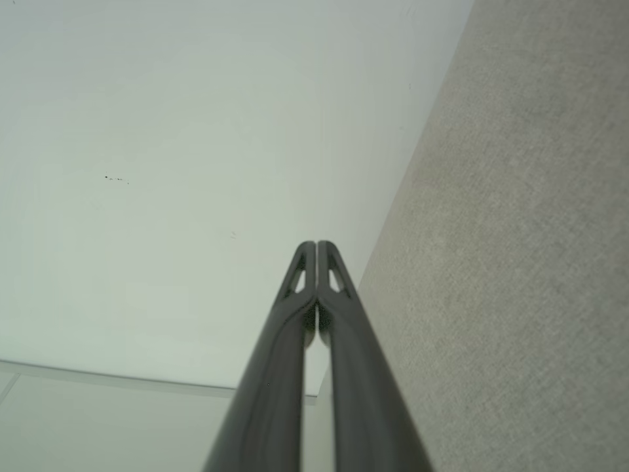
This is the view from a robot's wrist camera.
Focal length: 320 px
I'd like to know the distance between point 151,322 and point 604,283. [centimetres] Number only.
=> 85.3
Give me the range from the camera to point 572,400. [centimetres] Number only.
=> 15.9
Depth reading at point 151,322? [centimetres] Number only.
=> 78.3
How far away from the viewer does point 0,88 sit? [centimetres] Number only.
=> 49.2
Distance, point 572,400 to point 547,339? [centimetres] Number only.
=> 3.2
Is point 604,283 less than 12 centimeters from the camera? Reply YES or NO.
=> NO.
